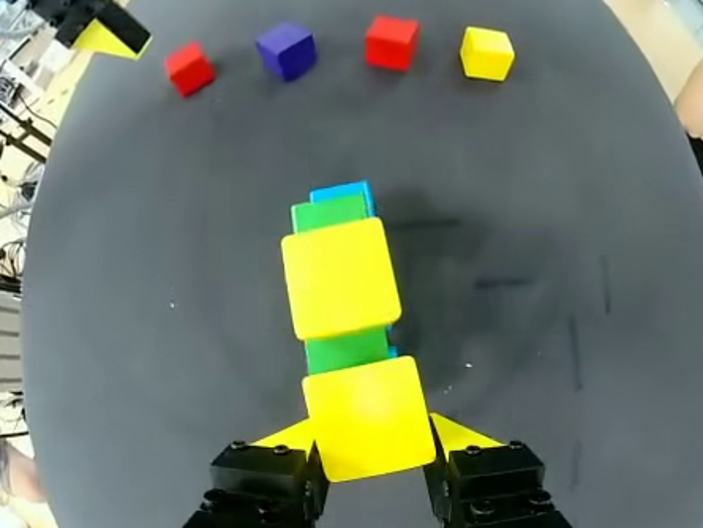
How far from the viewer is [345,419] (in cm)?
7.9

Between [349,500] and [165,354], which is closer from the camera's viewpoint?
[349,500]

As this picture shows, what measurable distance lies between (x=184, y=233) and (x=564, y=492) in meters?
0.29

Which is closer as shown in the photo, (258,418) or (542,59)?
(258,418)

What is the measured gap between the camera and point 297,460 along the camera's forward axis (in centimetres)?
6.7

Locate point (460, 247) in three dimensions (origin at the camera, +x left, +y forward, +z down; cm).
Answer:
(-6.1, 18.1, -1.0)

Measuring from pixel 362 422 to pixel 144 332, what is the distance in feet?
0.58

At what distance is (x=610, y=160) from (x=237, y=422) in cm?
30.9

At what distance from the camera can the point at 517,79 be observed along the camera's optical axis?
206 millimetres

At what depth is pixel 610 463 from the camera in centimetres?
13.9

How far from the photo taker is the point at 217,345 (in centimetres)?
18.0

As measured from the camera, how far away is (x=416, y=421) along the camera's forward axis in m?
0.08

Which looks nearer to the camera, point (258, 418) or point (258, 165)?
point (258, 418)

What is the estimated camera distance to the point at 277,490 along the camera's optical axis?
59mm

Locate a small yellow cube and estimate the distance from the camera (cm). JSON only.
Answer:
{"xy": [365, 403], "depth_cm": 7.9}

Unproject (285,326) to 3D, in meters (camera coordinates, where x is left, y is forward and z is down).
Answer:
(0.037, 0.179, 0.033)

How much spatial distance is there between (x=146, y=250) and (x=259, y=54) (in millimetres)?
176

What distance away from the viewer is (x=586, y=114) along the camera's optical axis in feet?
0.64
